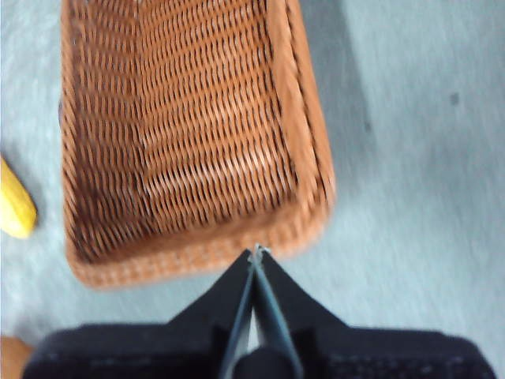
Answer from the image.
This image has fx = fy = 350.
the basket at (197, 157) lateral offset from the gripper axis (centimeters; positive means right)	-4.8
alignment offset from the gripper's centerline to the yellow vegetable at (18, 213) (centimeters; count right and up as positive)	(-23.2, -7.6)
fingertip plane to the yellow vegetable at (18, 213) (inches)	7.8
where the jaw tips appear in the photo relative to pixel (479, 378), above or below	above
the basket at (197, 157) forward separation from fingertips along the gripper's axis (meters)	0.158
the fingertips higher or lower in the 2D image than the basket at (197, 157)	lower
